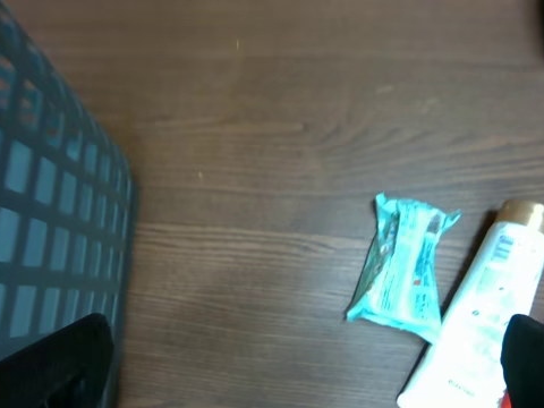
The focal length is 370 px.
(1) What distance is point (326, 52) from the camera at, in meters?
Solution: Approximately 0.421 m
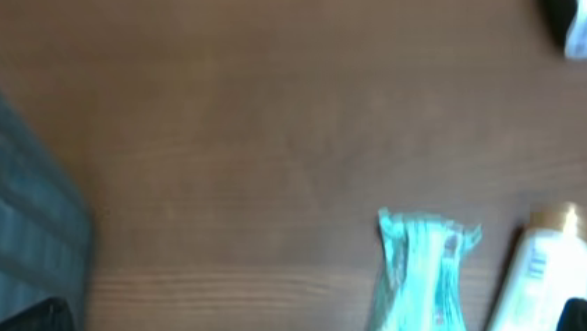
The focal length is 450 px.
(2) What distance is point (570, 48) from the camera at, in meters?
Solution: Approximately 0.434 m
